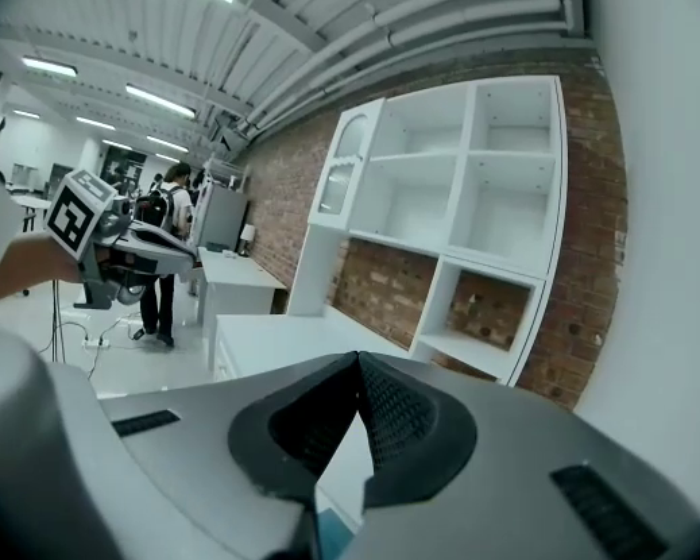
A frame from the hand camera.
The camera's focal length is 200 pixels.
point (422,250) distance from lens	65.8 centimeters
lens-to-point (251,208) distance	250.5 centimeters
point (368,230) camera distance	90.9 centimeters
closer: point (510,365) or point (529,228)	point (510,365)
